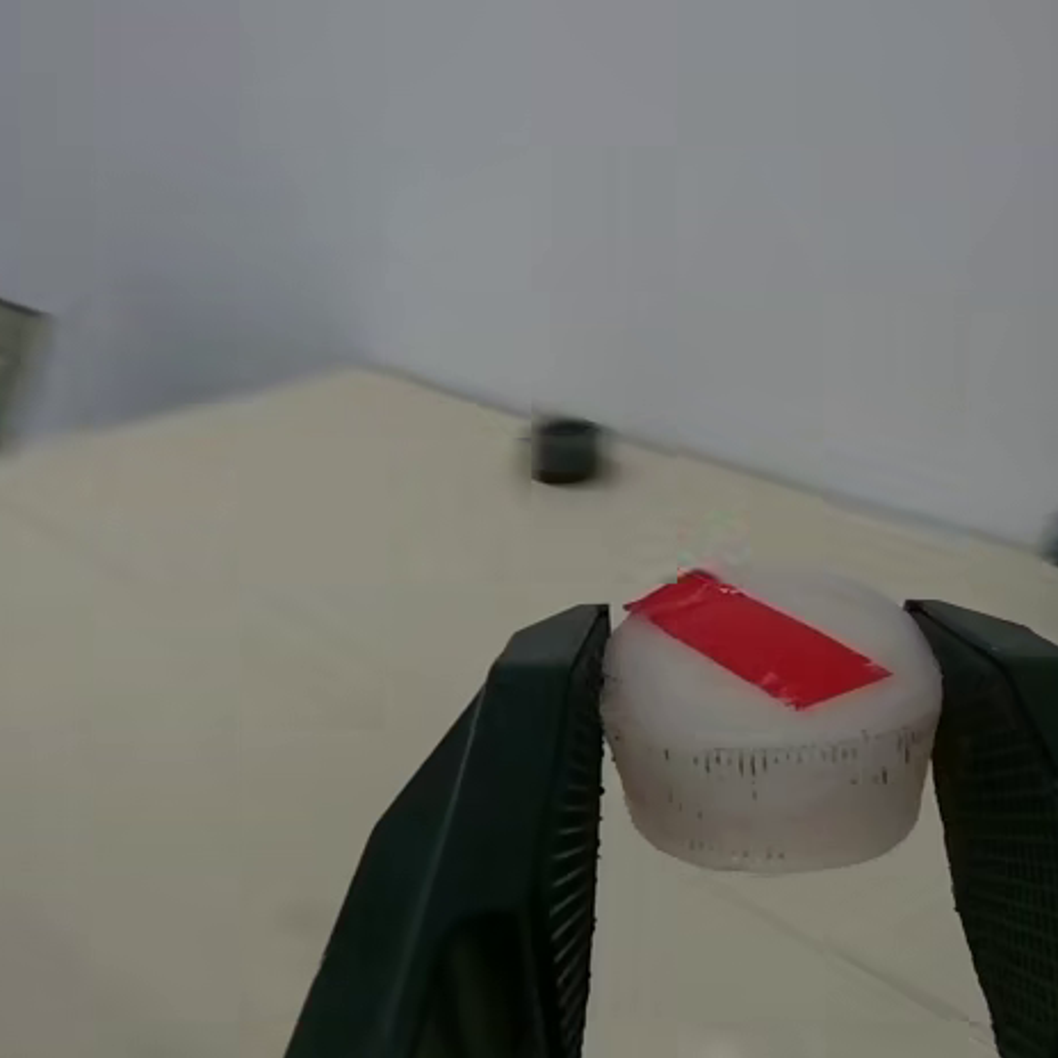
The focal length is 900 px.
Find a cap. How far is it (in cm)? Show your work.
Location: (769, 714)
Endpoints: (604, 702), (930, 741)
Apparent span = sqrt((930 - 604)**2 + (741 - 702)**2) = 328 px
Real span ~ 3.1 cm
Distance = focal length * real span / apparent span = 900 * 3.1 / 328 = 8.5 cm
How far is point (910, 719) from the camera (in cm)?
8.2
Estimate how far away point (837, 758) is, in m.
0.080
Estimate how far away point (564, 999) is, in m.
0.065
